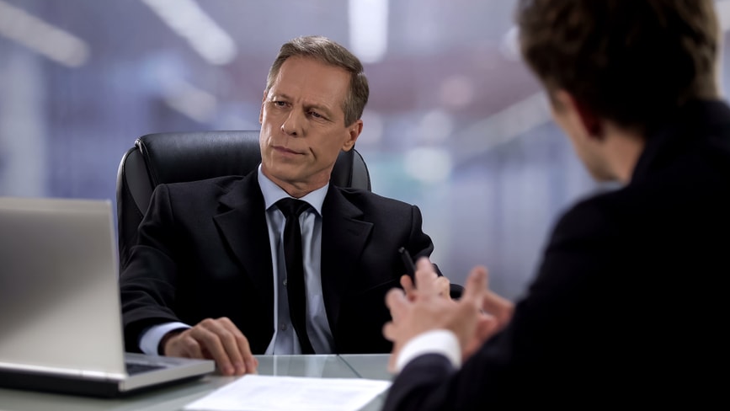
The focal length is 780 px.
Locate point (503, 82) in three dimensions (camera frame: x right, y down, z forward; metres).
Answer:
(0.73, -0.65, 4.11)

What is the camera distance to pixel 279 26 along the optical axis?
4.10 meters

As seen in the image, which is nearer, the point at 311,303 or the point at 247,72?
the point at 311,303

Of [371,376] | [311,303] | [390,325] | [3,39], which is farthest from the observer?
[3,39]

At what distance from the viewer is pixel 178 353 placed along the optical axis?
1.41 metres

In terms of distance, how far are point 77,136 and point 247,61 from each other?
38.7 inches

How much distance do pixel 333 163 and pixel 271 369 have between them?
35.1 inches

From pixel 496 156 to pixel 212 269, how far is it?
249cm

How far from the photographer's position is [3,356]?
1.17 m

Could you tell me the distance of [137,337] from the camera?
5.07 ft

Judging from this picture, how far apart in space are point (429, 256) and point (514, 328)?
1441mm

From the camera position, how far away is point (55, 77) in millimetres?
4118

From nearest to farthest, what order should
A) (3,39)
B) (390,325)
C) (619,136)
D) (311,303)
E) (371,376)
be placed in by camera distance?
(619,136) → (390,325) → (371,376) → (311,303) → (3,39)

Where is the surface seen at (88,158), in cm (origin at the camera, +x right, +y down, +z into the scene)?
(-146, -25, 413)

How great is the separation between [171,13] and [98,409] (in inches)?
131

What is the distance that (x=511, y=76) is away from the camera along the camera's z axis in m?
4.11

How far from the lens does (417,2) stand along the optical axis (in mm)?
4079

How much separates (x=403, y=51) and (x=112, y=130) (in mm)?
1590

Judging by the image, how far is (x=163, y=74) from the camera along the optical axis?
13.5 feet

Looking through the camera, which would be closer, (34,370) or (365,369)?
(34,370)

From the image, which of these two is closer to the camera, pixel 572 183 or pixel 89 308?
pixel 89 308

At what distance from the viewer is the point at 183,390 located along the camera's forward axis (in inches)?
48.5

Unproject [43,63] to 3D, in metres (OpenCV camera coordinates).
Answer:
(-1.69, -0.74, 4.10)
